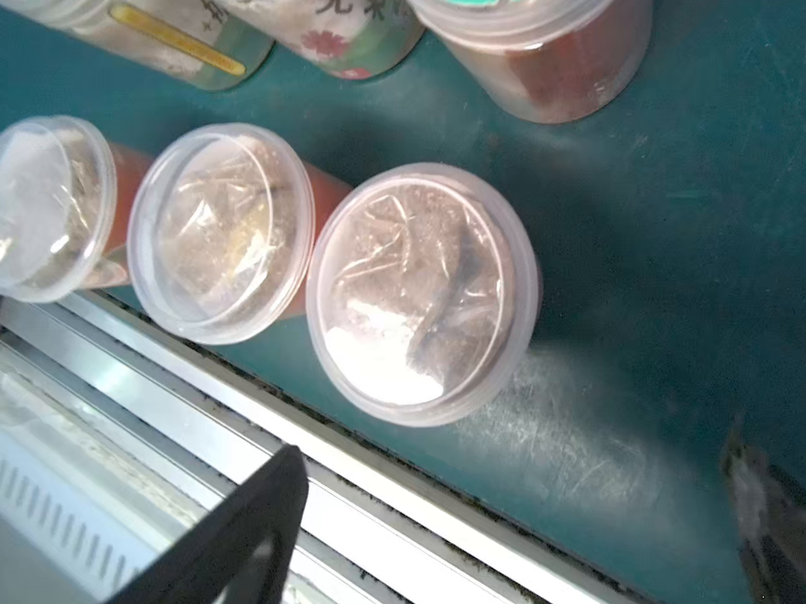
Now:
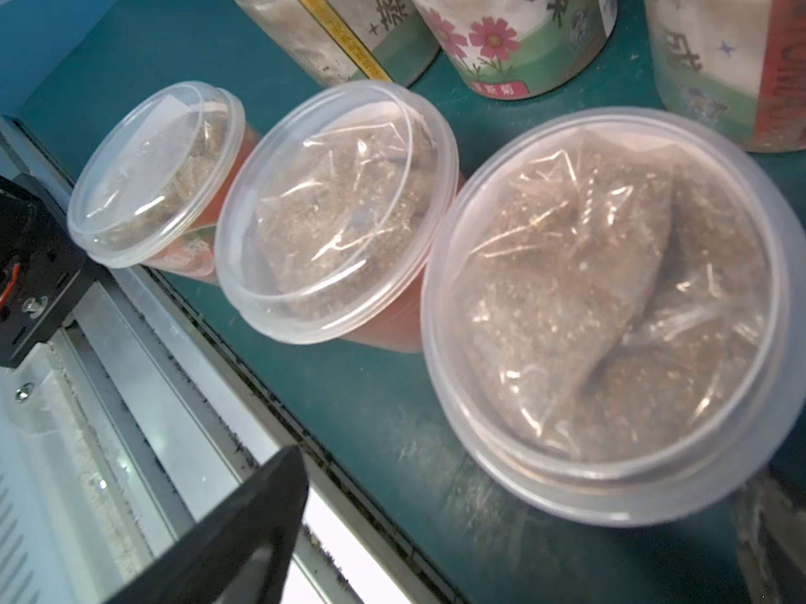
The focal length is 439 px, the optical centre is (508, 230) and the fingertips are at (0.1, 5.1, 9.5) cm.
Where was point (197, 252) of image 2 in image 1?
[109, 270]
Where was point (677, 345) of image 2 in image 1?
[462, 325]
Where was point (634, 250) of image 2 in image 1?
[435, 273]
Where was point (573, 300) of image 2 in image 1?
[400, 305]
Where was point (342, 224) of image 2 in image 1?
[234, 253]
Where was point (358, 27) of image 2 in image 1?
[191, 29]
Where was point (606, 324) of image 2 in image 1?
[420, 324]
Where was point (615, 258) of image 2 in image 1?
[424, 279]
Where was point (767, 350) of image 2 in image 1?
[507, 326]
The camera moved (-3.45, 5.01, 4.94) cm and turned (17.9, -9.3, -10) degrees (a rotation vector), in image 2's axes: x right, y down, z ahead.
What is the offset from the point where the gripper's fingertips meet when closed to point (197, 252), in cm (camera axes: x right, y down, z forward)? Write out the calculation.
In image 1: (109, 270)
Lens distortion: small
Without the rotation = (109, 270) rotated by (-17.9, 9.3, 10) degrees = (195, 340)
Shift in y = 340 - 252 = 88 px
Pixels from centre = 340 - 230 = 110 px
Depth = (focal length * move down - pixels from centre * move ahead) / shift = (439 * 5.01 - 110 * 4.94) / 88 = (2199.39 - 543.4) / 88 = 1655.99 / 88 = 18.8 cm
Right of the camera = (x - centre x) * depth / focal length = (197 - 508) * 18.8 / 439 = -13.3 cm
Down from the camera = (y - centre y) * depth / focal length = (252 - 230) * 18.8 / 439 = 0.9 cm
Offset = (right, down, depth) - fingertips = (-13.3, 0.9, 18.8) - (0.1, 5.1, 9.5) = (-13.4, -4.2, 9.3) cm
Between the fingers? no
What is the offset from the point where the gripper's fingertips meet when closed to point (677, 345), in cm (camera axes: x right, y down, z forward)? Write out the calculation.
In image 1: (462, 325)
Lens distortion: small
Without the rotation = (462, 325) rotated by (-17.9, 9.3, 10) degrees = (502, 478)
Shift in x = 502 - 677 = -175 px
Pixels from centre = 502 - 508 = -6 px
Depth = (focal length * move right - pixels from centre * move ahead) / shift = (439 * (-3.45) - (-6) * 4.94) / (-175) = (-1514.55 - (-29.64)) / (-175) = -1484.91 / (-175) = 8.5 cm
Right of the camera = (x - centre x) * depth / focal length = (677 - 508) * 8.5 / 439 = 3.3 cm
Down from the camera = (y - centre y) * depth / focal length = (345 - 230) * 8.5 / 439 = 2.2 cm
Offset = (right, down, depth) - fingertips = (3.3, 2.2, 8.5) - (0.1, 5.1, 9.5) = (3.2, -2.9, -1.0) cm
Between the fingers? no
